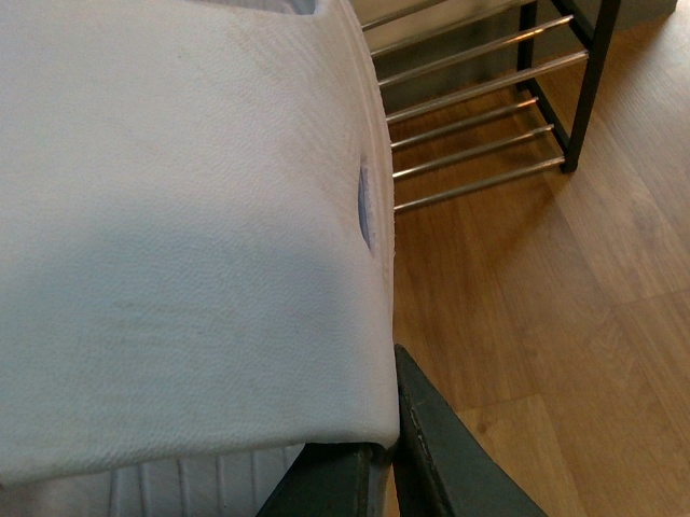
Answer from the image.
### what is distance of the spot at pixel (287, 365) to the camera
Maybe 0.06 m.

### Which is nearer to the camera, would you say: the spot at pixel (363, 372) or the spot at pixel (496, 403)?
the spot at pixel (363, 372)

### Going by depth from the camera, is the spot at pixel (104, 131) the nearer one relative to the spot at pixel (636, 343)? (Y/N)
Y

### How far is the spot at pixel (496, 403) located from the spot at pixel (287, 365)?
It comes to 0.48 m.

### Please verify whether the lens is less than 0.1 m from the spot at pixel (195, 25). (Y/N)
Y

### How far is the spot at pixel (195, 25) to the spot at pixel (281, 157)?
Around 0.03 m, point to point.

